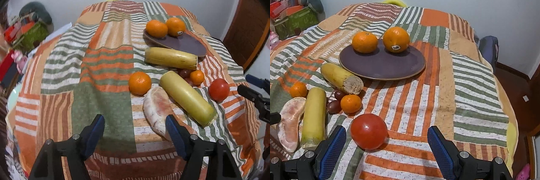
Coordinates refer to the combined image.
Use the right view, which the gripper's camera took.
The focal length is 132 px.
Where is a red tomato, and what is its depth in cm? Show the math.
Pixel: (368, 131)
Edges: (357, 116), (380, 146)
Size in pixels = √((380 − 357)² + (146 − 116)²) = 38 px
Real size ≈ 4.8 cm
Distance = focal length × real size / size in pixels = 132 × 4.8 / 38 = 16.7 cm
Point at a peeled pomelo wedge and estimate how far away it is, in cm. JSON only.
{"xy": [291, 122], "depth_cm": 17.2}
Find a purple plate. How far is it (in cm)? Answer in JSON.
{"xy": [385, 65], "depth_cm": 28.1}
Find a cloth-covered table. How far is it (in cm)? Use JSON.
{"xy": [471, 86], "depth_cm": 23.6}
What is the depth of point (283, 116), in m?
0.170
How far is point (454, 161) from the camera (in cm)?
6.4
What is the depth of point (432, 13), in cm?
46.8
